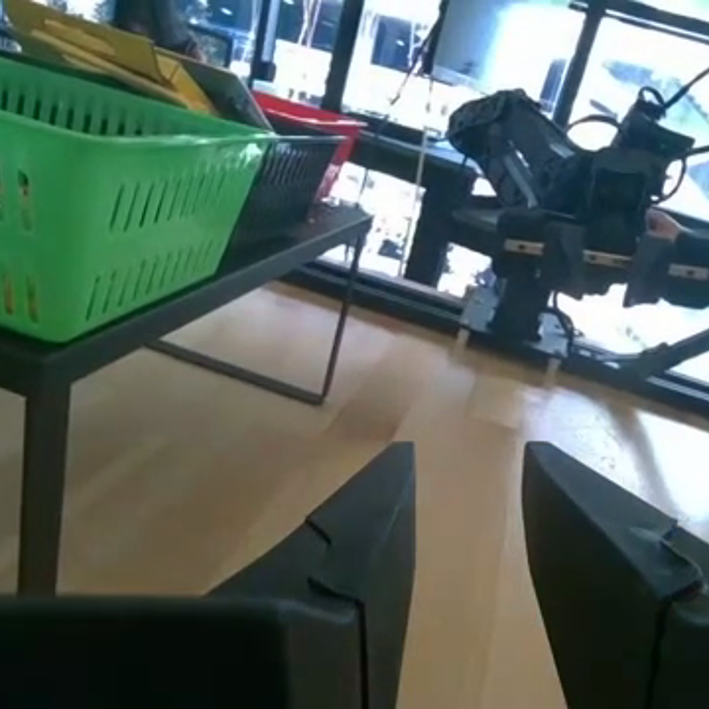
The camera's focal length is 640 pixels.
I need the approach-axis distance from the fingertips to the black basket @ (286, 184). Use inches. Round it. Don't use digits.
=> eight inches
From the tips of the fingers, how far is it to the green basket @ (0, 188)? Use inches. Round it. Don't use digits.
=> five inches
In the wrist camera image, what side-to-side and up-down translation aligns the tool tip with the black basket @ (286, 184)? Use inches. Round it. Don't use digits.
=> three inches to the left and one inch up
